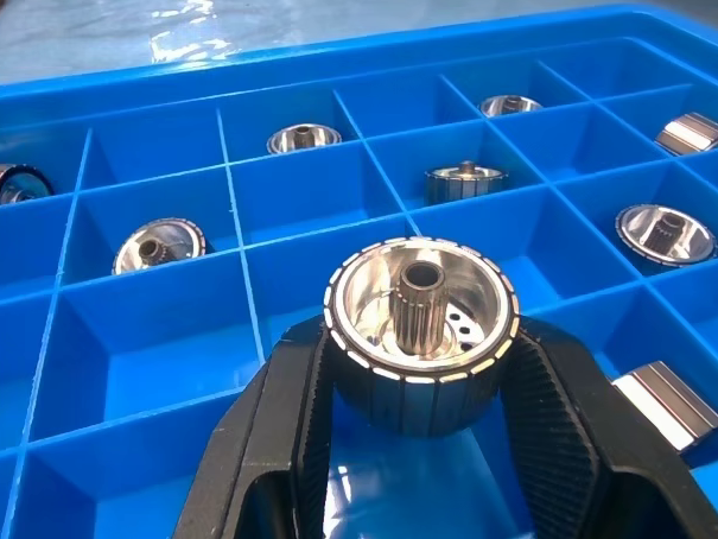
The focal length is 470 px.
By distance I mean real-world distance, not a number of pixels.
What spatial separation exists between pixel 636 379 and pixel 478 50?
0.157 m

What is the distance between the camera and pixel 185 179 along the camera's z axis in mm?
163

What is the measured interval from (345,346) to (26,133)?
16.7 cm

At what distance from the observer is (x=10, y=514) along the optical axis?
0.286 ft

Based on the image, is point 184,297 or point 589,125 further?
point 589,125

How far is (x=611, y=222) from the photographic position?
173 millimetres

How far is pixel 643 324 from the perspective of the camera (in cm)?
12.5

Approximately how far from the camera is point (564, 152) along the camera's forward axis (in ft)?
0.660

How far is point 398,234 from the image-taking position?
0.485ft

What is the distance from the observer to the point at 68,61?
367 mm

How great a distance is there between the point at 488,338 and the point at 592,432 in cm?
2.3

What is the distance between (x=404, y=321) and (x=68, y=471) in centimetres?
8.4

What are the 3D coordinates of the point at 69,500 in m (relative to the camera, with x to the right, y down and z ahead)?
(-0.066, 0.053, 0.105)

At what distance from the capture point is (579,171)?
0.205m

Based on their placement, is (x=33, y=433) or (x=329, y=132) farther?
(x=329, y=132)

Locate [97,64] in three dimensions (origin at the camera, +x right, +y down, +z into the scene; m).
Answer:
(-0.203, -0.159, 0.364)

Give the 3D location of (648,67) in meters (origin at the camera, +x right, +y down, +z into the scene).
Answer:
(0.131, -0.091, 0.210)

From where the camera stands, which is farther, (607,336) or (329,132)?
(329,132)

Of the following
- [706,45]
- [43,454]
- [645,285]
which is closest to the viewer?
[43,454]

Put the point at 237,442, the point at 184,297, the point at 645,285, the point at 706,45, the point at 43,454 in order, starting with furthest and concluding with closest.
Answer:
the point at 706,45 → the point at 184,297 → the point at 645,285 → the point at 43,454 → the point at 237,442

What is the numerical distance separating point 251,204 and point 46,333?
0.263ft

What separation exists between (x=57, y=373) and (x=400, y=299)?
92mm

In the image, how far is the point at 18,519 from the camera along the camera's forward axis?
8.8cm
